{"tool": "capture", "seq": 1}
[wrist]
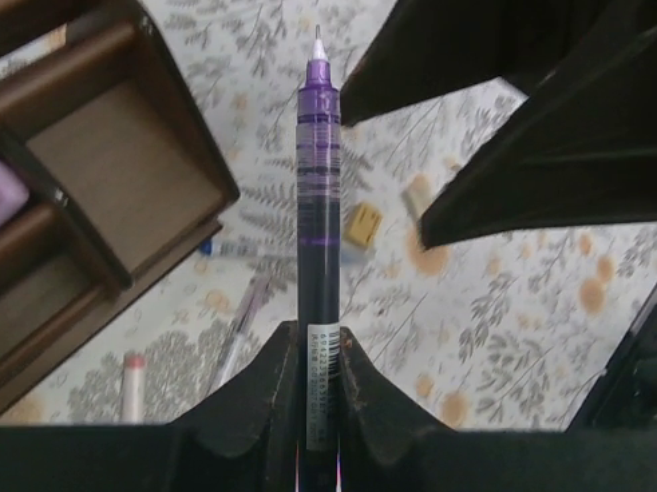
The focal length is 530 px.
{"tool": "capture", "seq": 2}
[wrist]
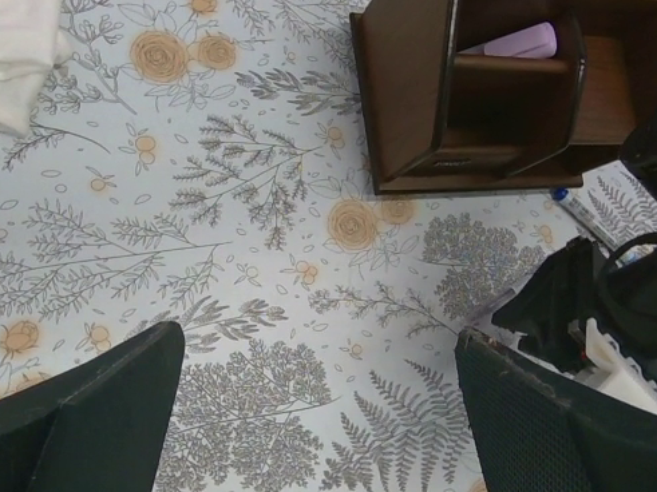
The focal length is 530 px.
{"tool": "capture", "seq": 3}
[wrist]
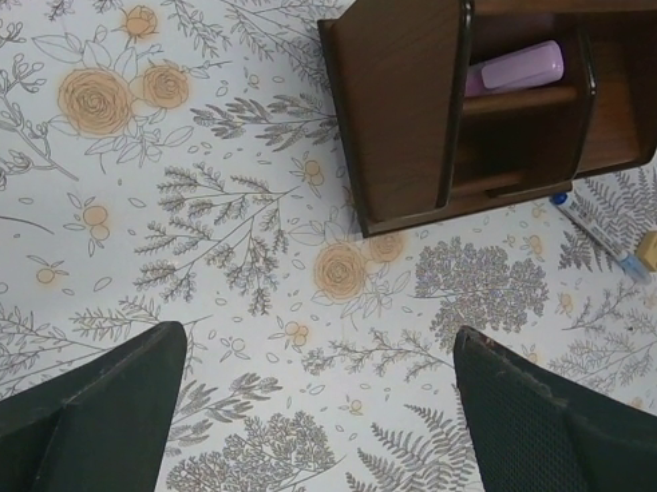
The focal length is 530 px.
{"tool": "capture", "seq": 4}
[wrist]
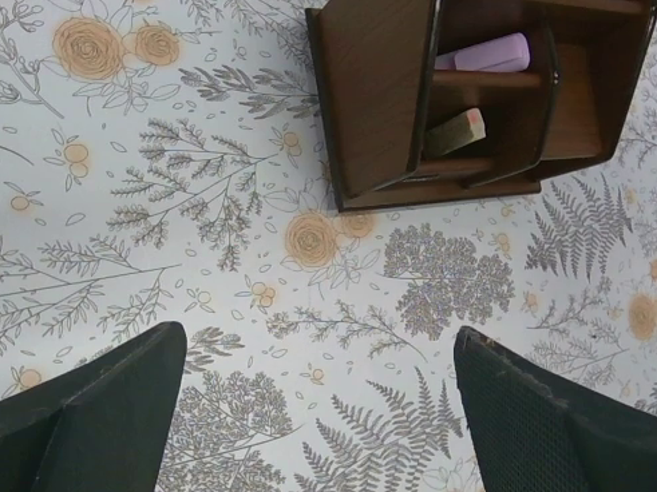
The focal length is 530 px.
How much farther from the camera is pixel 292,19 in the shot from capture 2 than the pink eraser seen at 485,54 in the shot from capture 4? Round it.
3 inches.

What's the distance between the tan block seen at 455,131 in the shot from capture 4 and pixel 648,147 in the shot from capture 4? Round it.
12 inches.

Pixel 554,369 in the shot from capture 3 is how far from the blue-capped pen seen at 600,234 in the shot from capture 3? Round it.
5 inches.

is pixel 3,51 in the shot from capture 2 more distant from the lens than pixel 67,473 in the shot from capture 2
Yes.

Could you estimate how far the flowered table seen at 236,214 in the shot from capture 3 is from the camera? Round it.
13 inches.

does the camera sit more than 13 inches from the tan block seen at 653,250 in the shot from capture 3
Yes.

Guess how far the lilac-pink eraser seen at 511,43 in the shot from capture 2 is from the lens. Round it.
14 inches.

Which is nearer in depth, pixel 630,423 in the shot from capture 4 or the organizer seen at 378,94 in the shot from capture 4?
Pixel 630,423 in the shot from capture 4.

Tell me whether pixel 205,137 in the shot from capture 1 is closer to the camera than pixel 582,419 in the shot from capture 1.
Yes.

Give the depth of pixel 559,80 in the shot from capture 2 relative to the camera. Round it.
14 inches.

